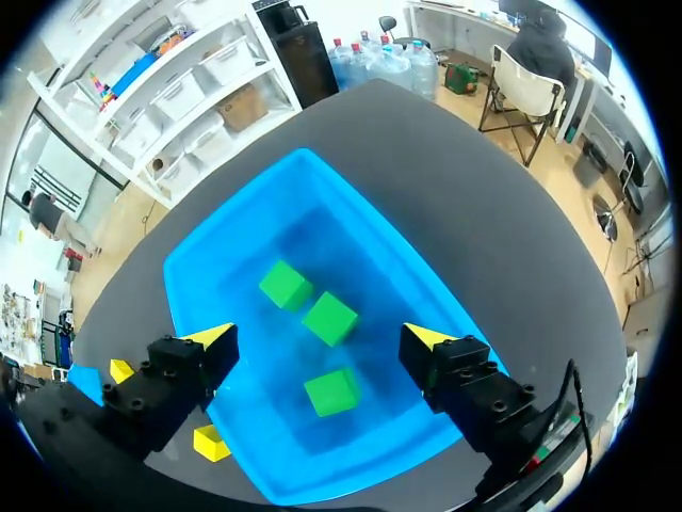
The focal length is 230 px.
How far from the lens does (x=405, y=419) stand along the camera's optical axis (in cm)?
13.4

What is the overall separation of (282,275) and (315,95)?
5.235ft

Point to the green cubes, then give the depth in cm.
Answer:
[328, 318], 15.3 cm

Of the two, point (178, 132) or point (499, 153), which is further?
point (178, 132)

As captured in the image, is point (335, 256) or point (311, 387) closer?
point (311, 387)

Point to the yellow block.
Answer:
(123, 369)

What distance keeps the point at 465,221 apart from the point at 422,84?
1.42 metres

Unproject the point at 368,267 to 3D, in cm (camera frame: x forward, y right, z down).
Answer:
(19.0, 3.4, 1.5)

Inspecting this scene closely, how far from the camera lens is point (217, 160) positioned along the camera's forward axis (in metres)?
1.24

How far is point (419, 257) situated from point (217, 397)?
0.564ft

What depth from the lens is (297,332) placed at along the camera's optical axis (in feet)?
0.61

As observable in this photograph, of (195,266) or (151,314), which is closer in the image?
(195,266)

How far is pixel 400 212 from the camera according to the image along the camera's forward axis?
208 mm

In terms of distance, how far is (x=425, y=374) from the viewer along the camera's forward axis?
7.8cm

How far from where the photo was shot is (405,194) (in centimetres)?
21.3

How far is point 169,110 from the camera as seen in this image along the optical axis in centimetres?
81.5

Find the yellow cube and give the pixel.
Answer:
(211, 442)

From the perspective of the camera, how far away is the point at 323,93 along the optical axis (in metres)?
1.34

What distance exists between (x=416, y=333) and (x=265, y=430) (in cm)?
15.7

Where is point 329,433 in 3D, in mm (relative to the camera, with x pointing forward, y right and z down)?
(144, 1, 156)
